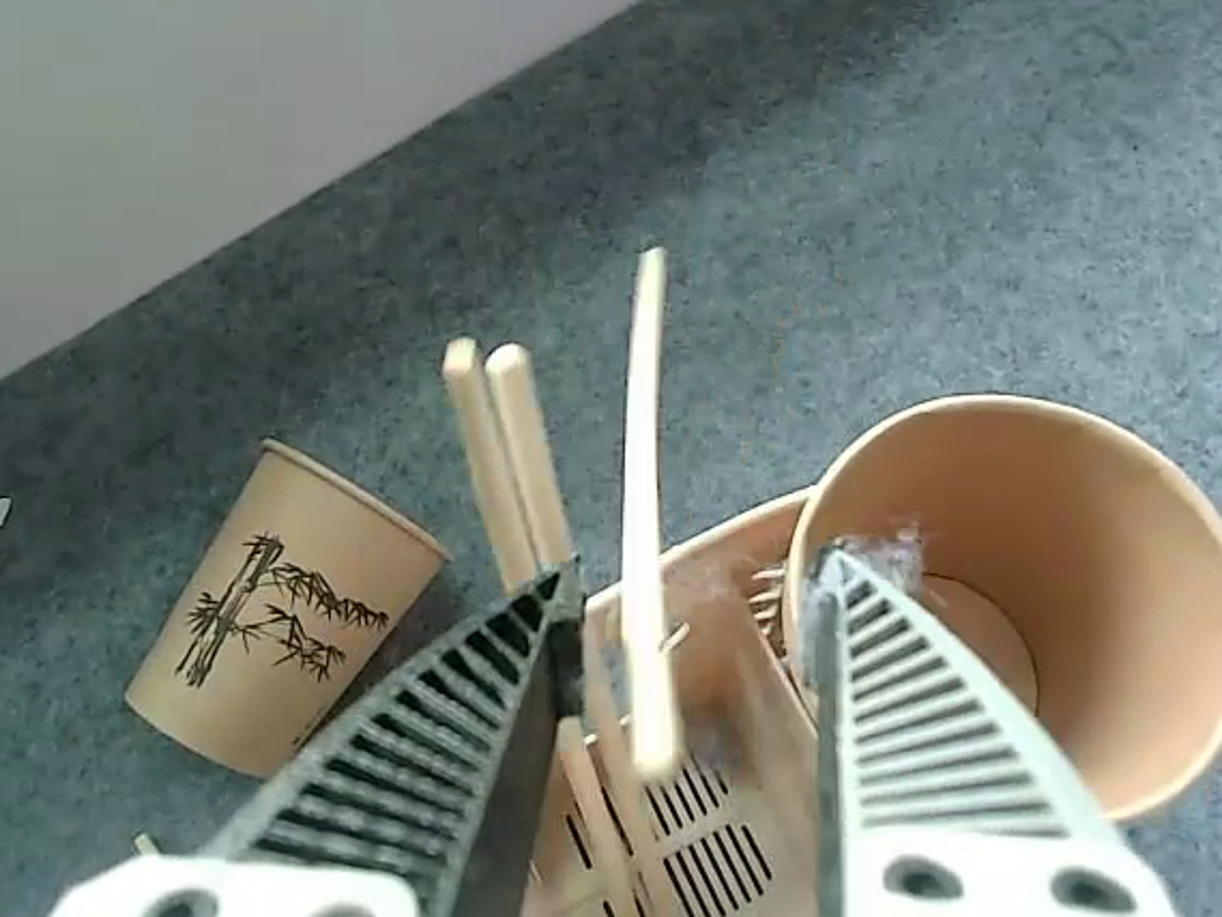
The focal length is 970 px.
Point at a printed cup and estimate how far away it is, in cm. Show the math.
Pixel: (273, 617)
Edge pixels: (202, 755), (362, 488)
Size in pixels = √((362 − 202)² + (755 − 488)²) = 311 px
Actual size ≈ 9.0 cm
Distance from the camera = focal length × actual size / size in pixels = 970 × 9.0 / 311 = 28.1 cm
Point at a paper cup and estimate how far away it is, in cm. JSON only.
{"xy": [1025, 570], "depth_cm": 21.5}
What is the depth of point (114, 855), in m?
0.316
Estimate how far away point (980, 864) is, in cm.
7.7
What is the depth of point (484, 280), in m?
0.417
